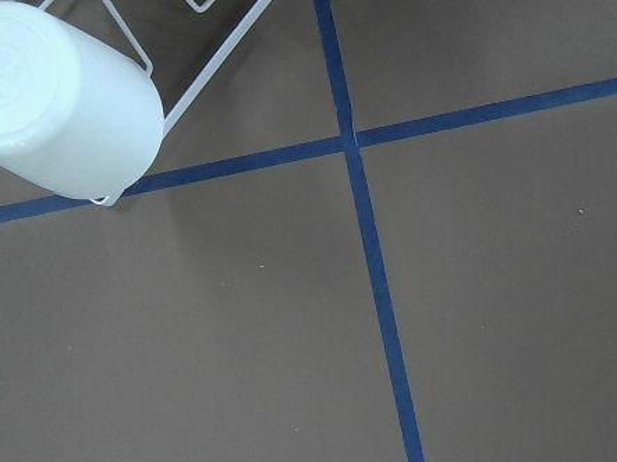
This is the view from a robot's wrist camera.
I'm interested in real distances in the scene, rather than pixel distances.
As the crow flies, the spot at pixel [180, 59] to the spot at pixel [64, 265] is fourteen centimetres.
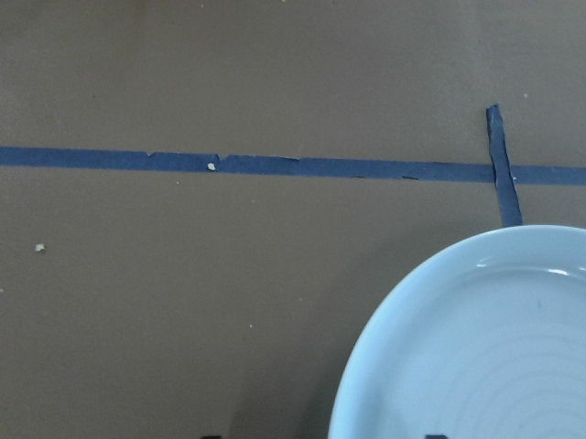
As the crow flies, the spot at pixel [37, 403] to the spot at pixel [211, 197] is eleven centimetres.
